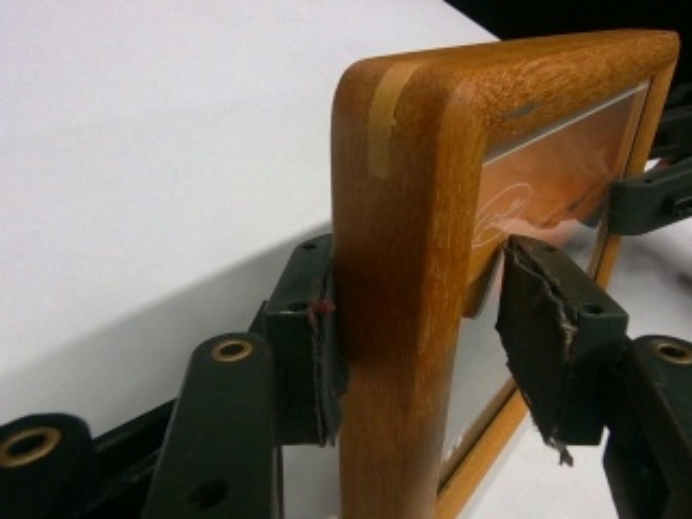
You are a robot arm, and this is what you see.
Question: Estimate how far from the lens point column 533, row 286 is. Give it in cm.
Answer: 8.4 centimetres

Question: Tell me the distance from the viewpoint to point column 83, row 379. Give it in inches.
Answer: 5.4 inches

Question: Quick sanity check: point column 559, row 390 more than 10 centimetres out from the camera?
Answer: no

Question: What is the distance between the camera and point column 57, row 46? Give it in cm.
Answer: 23.8 centimetres

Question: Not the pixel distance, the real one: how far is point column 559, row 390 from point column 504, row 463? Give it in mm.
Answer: 102 millimetres

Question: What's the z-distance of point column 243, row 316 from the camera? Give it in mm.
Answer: 168 millimetres

